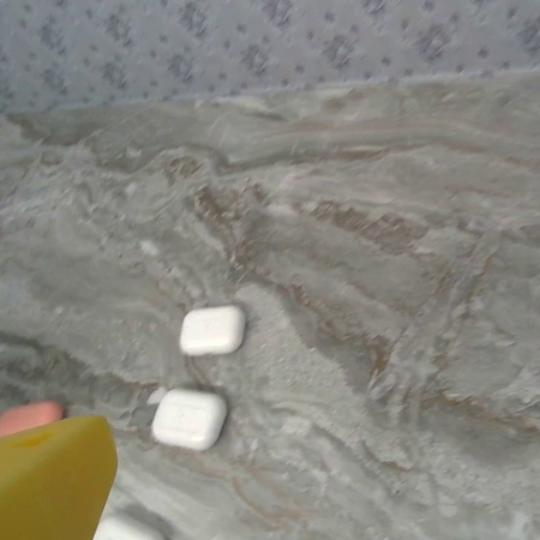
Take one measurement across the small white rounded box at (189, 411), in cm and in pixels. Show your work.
Real span ≈ 4.3 cm
Edges: (183, 446), (194, 391)
Span in the image = sqrt((194 - 183)^2 + (446 - 391)^2) = 56 px
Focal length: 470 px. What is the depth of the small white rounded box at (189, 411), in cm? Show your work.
Depth = focal length * real span / span in the image = 470 * 4.3 / 56 = 36.1 cm
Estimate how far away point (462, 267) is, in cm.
41.5
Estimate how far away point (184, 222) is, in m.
0.53
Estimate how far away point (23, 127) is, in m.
0.74
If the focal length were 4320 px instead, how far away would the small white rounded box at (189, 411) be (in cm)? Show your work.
Depth = focal length * real span / span in the image = 4320 * 4.3 / 56 = 331.7 cm
